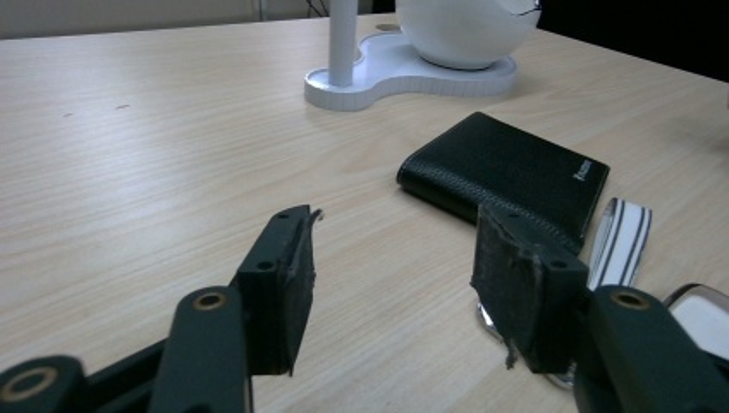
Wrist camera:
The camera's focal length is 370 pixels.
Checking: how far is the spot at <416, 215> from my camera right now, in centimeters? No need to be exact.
That's 20 cm.
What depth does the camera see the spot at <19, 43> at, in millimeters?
Its depth is about 358 mm.
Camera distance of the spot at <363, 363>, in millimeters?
About 131 mm from the camera.
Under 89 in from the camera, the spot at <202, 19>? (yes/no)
Yes.
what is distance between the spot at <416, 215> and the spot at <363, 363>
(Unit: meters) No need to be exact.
About 0.09 m, straight-line.
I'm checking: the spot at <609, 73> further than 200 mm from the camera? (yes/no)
Yes.
